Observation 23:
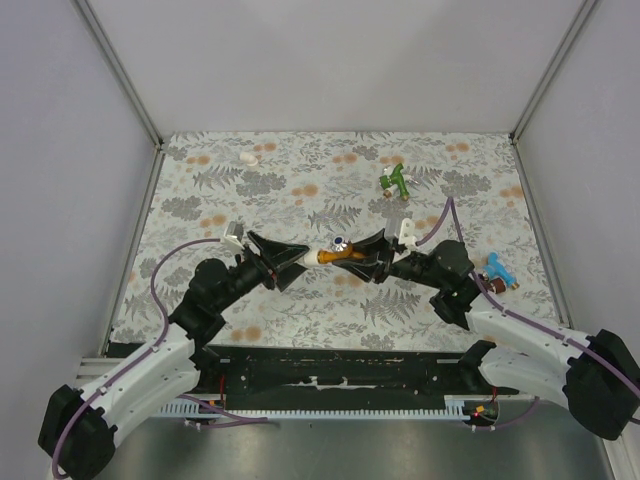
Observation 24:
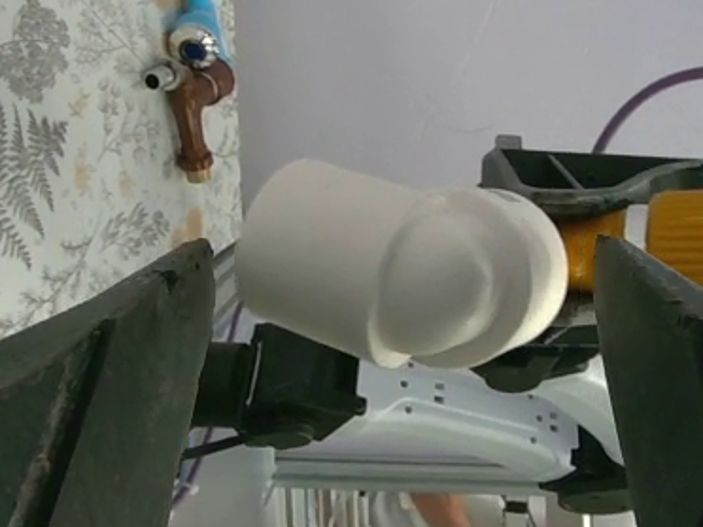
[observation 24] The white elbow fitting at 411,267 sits 2 cm from the gripper's fingertips.
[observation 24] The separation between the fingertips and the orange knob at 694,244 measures 9 cm.
